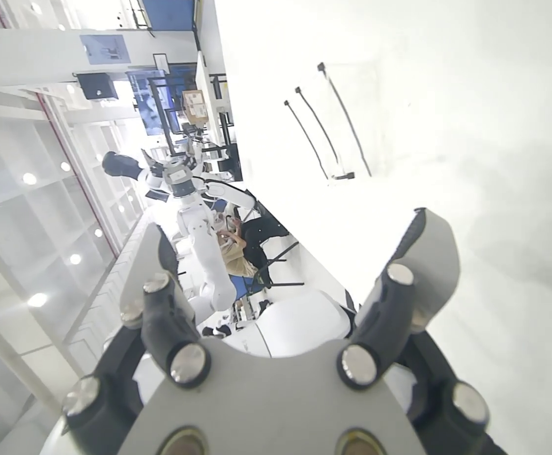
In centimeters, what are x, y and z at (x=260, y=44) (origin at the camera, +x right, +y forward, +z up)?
(-2.3, 35.0, 30.8)

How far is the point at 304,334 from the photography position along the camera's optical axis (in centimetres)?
50.1

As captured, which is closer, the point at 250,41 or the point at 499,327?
the point at 499,327

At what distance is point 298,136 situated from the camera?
316 millimetres

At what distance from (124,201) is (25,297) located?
3.150 metres

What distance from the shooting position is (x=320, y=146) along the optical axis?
26.8 cm

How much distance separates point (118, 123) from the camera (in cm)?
517.7

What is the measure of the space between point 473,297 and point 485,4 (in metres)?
0.160

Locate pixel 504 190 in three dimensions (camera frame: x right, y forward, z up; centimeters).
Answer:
(11.9, 11.0, 1.9)

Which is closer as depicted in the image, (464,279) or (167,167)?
(464,279)

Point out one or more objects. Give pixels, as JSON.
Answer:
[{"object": "zip ties", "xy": [348, 120]}]

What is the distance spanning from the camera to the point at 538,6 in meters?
0.081

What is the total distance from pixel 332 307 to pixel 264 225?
6.236ft

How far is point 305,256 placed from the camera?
229.3cm

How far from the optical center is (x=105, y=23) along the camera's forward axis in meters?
4.000

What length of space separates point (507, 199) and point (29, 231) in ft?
19.699

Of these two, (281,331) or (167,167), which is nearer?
(281,331)

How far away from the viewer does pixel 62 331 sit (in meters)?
4.333
